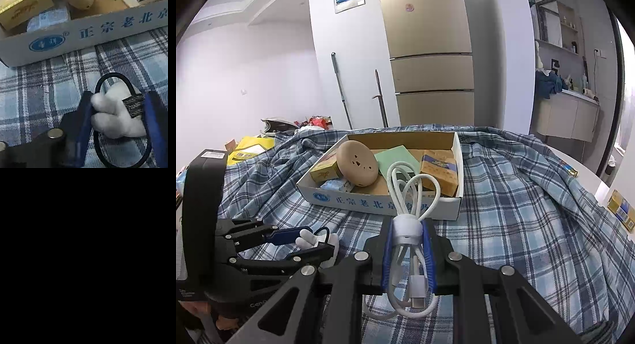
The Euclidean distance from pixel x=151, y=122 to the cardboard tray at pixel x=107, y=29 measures 10 cm.
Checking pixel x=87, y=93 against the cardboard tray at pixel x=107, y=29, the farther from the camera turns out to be the cardboard tray at pixel x=107, y=29.
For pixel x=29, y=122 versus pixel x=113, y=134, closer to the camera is pixel x=113, y=134.
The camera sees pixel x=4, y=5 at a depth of 16 cm.
